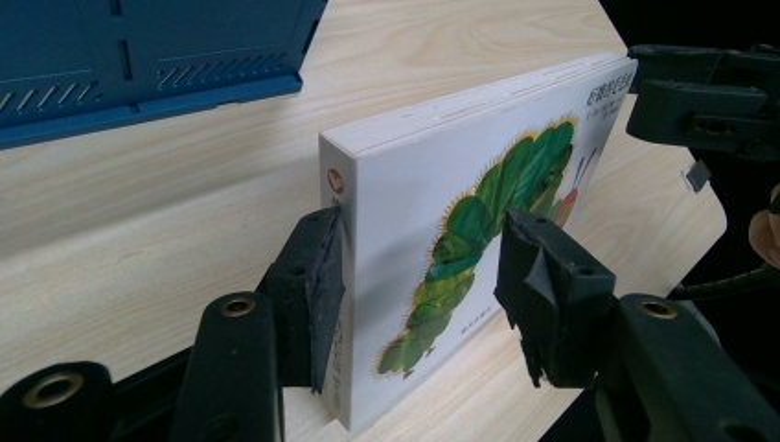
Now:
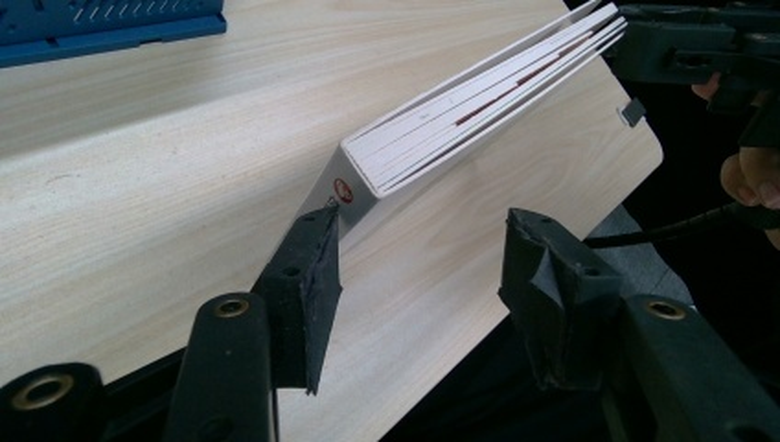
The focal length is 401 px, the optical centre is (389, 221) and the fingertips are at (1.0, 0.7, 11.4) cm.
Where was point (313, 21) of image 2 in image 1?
[386, 77]
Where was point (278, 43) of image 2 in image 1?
[351, 102]
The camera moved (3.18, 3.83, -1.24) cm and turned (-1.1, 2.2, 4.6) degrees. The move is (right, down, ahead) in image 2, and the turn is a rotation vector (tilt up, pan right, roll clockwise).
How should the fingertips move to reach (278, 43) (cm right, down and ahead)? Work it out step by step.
Same point in image 1: (351, 102)
Lens distortion: small
Corrected for the turn = (351, 102) rotated by (1.1, -2.2, -4.6) degrees = (325, 97)
Shift in y = 97 - 43 = 54 px
Pixels from centre = 97 - 221 = -124 px
Depth = (focal length * move down - pixels from centre * move ahead) / shift = (401 * 3.83 - (-124) * (-1.24)) / 54 = (1535.83 - 153.76) / 54 = 1382.07 / 54 = 25.6 cm
Right of the camera = (x - centre x) * depth / focal length = (278 - 389) * 25.6 / 401 = -7.1 cm
Down from the camera = (y - centre y) * depth / focal length = (43 - 221) * 25.6 / 401 = -11.4 cm
Offset = (right, down, depth) - fingertips = (-7.1, -11.4, 25.6) - (1.0, 0.7, 11.4) = (-8.1, -12.1, 14.2) cm
Between the fingers? no
